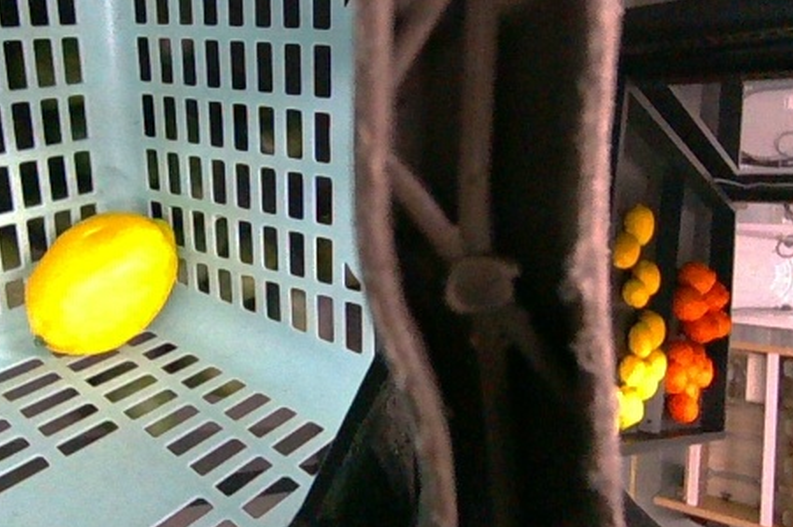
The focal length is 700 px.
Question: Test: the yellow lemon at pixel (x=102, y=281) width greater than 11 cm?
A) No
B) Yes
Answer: A

